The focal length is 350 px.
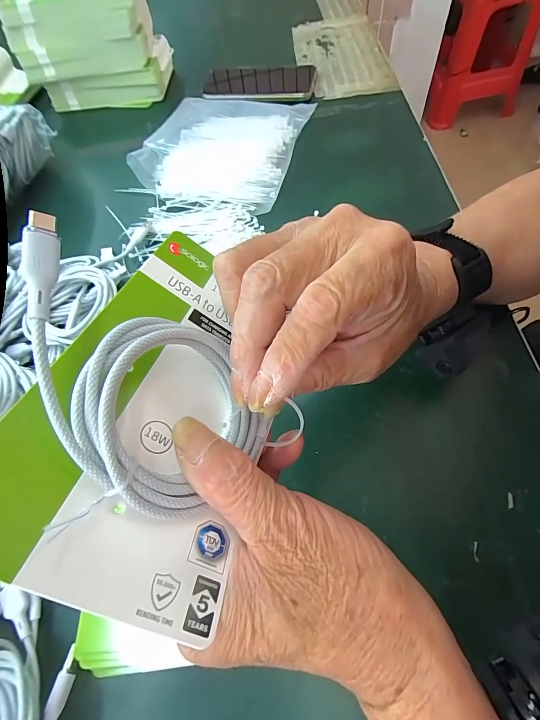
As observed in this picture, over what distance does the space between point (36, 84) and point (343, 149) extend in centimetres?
43.5

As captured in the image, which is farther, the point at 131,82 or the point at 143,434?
the point at 131,82

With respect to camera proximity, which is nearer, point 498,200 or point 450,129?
point 498,200

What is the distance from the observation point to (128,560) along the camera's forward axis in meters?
0.124

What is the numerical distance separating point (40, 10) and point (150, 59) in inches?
5.01

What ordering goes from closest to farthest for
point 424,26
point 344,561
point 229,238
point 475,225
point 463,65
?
point 344,561, point 475,225, point 229,238, point 424,26, point 463,65

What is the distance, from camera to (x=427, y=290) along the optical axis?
0.213 meters

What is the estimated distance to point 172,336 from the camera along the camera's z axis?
14.8 centimetres

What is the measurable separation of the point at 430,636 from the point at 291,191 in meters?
0.396

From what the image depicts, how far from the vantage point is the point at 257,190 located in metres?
0.401

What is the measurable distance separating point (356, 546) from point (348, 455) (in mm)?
136

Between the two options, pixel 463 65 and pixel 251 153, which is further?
pixel 463 65

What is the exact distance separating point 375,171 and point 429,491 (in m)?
0.361

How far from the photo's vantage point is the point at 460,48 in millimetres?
1274

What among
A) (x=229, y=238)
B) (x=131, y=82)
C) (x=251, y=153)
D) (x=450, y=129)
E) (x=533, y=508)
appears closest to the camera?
(x=533, y=508)

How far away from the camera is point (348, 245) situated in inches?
5.87

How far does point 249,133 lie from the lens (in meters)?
0.445

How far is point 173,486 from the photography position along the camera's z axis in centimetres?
14.0

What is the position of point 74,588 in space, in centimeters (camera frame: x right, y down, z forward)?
(-6.2, 7.2, 11.0)

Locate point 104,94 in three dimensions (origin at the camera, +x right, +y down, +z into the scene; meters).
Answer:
(-0.238, -0.382, 0.505)

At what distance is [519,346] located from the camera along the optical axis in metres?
0.289

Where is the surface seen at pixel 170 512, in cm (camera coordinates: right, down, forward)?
(-3.9, 5.9, 13.6)

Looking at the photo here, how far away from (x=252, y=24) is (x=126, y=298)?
2.228ft
